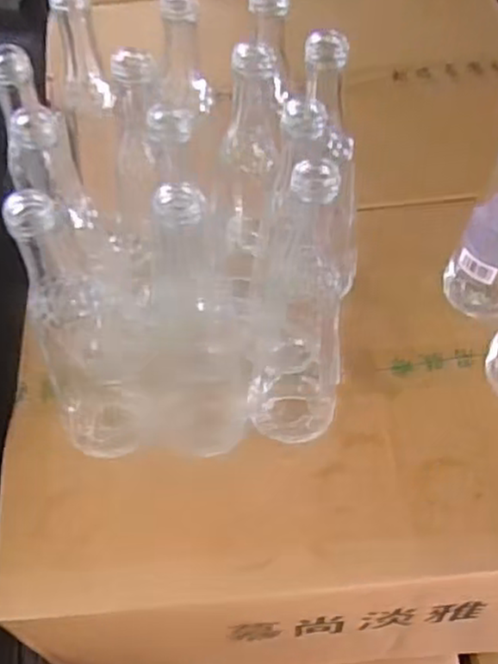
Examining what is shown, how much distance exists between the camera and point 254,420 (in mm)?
544

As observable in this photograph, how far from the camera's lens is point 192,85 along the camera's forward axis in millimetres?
565

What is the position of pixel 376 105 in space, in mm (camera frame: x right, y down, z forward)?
(135, -226, 822)

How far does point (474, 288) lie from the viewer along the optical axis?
1.989 feet

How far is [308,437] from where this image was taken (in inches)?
21.52

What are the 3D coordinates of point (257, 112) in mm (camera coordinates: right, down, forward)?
(5, -141, 527)

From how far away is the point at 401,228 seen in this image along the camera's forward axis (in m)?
0.728

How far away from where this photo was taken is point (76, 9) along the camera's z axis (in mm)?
554

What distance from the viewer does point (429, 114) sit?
31.76 inches

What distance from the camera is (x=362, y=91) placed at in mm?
836

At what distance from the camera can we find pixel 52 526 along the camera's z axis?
49.5 cm

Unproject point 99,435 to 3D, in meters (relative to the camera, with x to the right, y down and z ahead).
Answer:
(-0.116, 0.085, 0.530)
